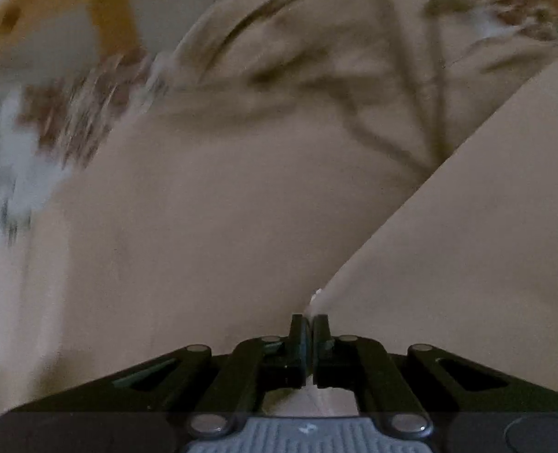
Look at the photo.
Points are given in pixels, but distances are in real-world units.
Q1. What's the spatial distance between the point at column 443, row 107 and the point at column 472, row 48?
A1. 3.6 inches.

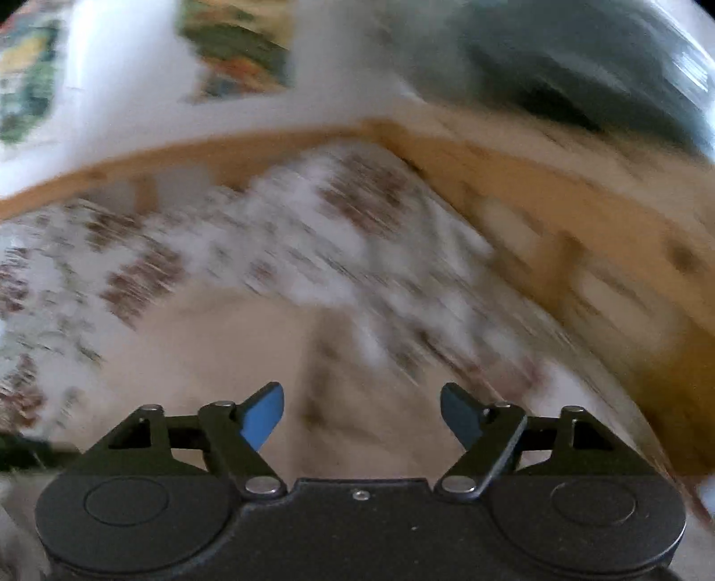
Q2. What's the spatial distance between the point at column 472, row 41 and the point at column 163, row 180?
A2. 24.7 inches.

